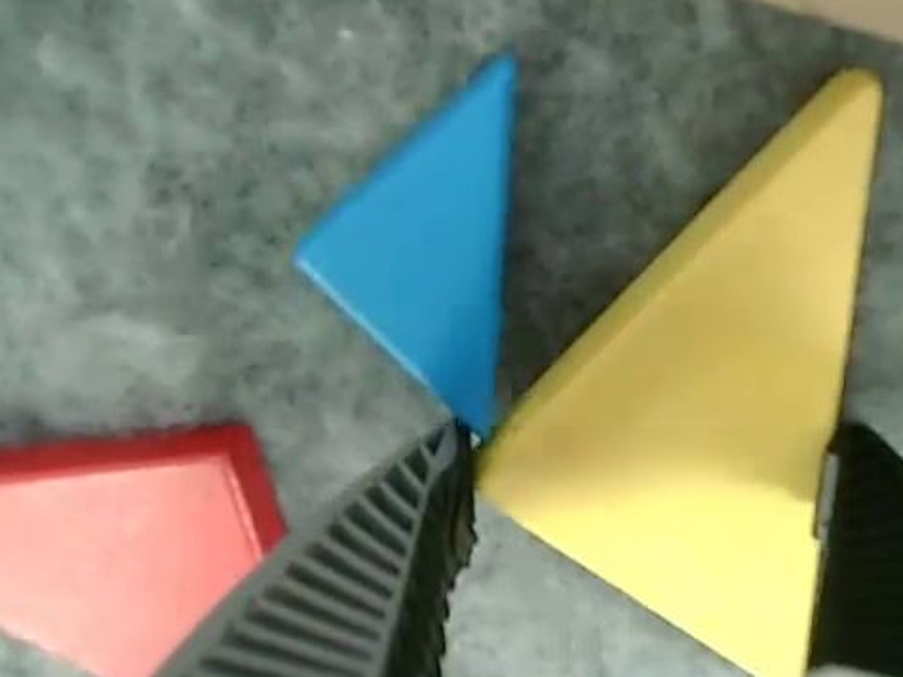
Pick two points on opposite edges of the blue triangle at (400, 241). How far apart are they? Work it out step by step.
True span ≈ 2.3 cm
Endpoints: (304, 237), (505, 247)
Apparent span = sqrt((505 - 304)^2 + (247 - 237)^2) = 201 px
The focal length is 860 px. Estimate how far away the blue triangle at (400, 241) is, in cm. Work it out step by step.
Depth = focal length * true span / apparent span = 860 * 2.3 / 201 = 9.8 cm
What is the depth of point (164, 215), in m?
0.10
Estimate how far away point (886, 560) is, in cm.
9.1
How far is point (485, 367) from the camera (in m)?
0.11
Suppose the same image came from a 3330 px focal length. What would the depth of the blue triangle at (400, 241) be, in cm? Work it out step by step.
Depth = focal length * true span / apparent span = 3330 * 2.3 / 201 = 38.1 cm
